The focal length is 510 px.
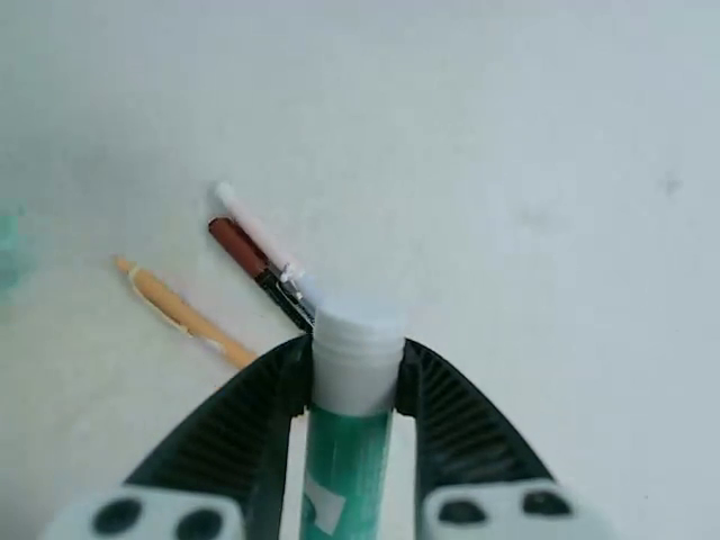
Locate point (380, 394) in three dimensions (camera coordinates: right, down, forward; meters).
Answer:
(0.002, 0.031, 0.127)

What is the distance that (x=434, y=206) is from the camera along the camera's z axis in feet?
1.122

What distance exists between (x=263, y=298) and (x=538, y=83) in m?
0.245

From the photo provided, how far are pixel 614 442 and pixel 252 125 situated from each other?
0.324 metres

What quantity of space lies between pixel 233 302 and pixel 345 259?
7.5 centimetres

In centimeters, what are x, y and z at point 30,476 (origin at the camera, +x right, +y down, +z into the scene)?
(-18.6, 11.3, 27.6)

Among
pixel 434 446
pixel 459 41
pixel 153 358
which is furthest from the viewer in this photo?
pixel 459 41

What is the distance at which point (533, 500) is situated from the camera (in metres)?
0.079

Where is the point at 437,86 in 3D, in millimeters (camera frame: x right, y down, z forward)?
(45, -127, 349)

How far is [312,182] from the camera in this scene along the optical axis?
1.070ft

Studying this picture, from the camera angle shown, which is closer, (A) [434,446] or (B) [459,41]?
(A) [434,446]

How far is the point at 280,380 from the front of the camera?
0.366 feet

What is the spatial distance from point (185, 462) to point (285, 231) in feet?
0.790

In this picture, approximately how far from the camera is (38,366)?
0.928 feet

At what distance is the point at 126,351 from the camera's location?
0.961ft

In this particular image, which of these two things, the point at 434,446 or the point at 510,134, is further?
the point at 510,134

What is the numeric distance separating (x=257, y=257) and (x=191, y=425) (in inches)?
8.45

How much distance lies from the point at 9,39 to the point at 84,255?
137 mm

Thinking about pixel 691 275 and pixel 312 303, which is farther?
pixel 691 275

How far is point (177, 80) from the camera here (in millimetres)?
313

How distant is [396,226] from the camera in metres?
0.335

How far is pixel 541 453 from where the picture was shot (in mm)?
343

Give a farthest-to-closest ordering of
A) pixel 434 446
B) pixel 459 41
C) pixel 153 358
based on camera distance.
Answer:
pixel 459 41 → pixel 153 358 → pixel 434 446
